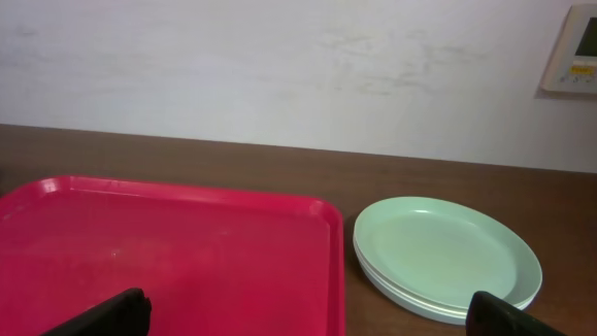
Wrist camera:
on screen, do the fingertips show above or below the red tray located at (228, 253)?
Below
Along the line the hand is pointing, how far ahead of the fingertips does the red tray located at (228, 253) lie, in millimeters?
Approximately 226 mm
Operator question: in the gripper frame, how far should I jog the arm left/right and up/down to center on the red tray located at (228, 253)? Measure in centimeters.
Left by 8.6 cm and down by 14.7 cm
